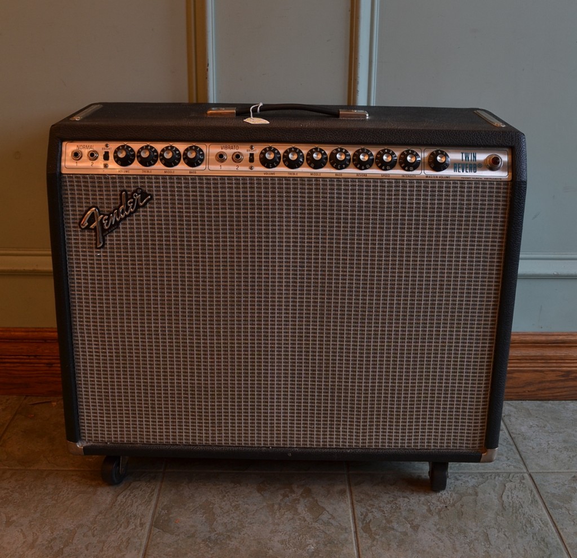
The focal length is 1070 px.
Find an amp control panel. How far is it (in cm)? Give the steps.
Location: (289, 161)
Edge pixels: (64, 158), (510, 164)
Apparent span = sqrt((510 - 64)^2 + (164 - 158)^2) = 446 px
Actual span ≈ 62.2 cm
Depth = focal length * actual span / apparent span = 1070 * 62.2 / 446 = 149.2 cm
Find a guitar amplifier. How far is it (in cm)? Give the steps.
Location: (283, 280)
Edge pixels: (54, 276), (515, 283)
Apparent span = sqrt((515 - 54)^2 + (283 - 276)^2) = 461 px
Actual span ≈ 66.4 cm
Depth = focal length * actual span / apparent span = 1070 * 66.4 / 461 = 154.1 cm
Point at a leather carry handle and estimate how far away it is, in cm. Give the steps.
Location: (289, 107)
Edge pixels: (207, 111), (368, 113)
Apparent span = sqrt((368 - 207)^2 + (113 - 111)^2) = 161 px
Actual span ≈ 23.6 cm
Depth = focal length * actual span / apparent span = 1070 * 23.6 / 161 = 156.8 cm
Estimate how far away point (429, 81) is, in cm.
176.3
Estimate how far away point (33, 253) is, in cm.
185.0
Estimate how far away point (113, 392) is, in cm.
160.9
